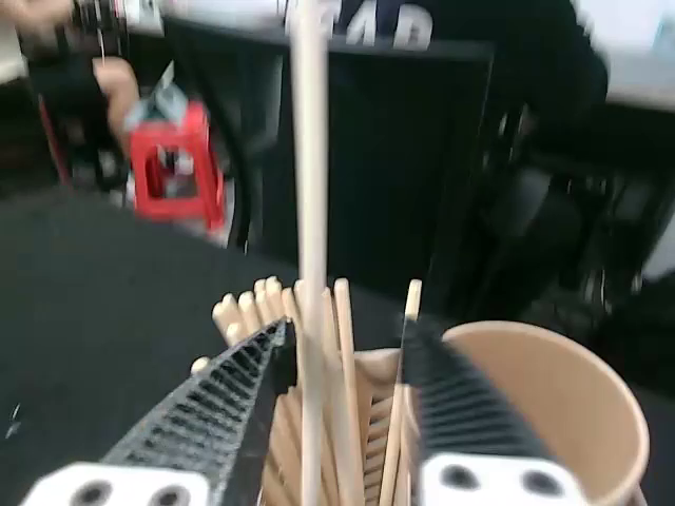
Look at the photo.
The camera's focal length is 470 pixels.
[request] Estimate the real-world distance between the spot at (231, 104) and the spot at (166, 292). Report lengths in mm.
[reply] about 294 mm
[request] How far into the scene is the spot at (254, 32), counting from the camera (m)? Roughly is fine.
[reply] about 0.54 m
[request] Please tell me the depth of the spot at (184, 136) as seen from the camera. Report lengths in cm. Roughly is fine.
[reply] about 156 cm
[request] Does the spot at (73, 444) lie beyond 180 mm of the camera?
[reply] yes
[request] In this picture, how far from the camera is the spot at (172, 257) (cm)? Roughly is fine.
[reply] about 49 cm
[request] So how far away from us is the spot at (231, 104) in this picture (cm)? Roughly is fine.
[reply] about 63 cm
